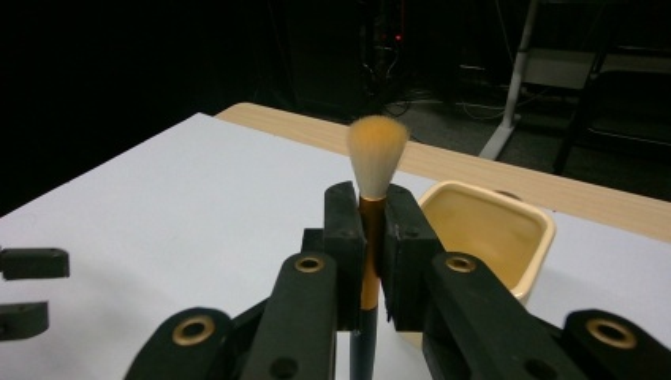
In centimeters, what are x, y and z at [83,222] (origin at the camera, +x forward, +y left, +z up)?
(43.5, 32.0, -4.1)

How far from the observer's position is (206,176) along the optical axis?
48.6cm

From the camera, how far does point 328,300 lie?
0.202 ft

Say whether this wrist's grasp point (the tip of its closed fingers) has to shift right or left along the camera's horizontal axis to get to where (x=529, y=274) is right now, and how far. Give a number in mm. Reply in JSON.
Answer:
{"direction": "right", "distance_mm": 96}

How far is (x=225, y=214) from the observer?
0.42 metres

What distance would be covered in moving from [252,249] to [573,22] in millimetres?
1558

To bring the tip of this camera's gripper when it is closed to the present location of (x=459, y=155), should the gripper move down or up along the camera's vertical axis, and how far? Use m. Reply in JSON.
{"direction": "up", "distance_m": 0.058}

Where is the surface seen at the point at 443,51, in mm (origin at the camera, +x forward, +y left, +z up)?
(1850, -595, 750)

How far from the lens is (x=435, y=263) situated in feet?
0.23

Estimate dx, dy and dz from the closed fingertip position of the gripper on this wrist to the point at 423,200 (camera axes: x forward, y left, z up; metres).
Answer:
(0.124, -0.052, 0.001)

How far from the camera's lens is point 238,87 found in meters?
1.66

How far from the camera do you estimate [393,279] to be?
79 mm

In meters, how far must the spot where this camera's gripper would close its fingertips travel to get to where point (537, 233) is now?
0.16

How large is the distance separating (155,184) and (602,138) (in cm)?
104.8

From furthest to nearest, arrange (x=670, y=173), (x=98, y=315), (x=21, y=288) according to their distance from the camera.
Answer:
(x=670, y=173) > (x=21, y=288) > (x=98, y=315)

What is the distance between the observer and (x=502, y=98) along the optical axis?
6.309 ft

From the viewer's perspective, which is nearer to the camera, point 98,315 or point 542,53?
point 98,315

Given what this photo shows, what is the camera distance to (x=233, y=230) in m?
0.39

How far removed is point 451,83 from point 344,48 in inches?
27.95

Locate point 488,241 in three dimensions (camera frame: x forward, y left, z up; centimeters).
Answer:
(25.4, -11.4, -3.8)

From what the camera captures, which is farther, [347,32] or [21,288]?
[347,32]

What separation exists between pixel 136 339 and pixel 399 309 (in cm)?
30.8

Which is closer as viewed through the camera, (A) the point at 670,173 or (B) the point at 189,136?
(B) the point at 189,136

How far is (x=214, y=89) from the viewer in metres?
1.55

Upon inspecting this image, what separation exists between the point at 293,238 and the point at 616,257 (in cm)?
30.6

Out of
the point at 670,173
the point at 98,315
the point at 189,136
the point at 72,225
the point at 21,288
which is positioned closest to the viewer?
the point at 98,315

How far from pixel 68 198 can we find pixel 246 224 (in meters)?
0.28
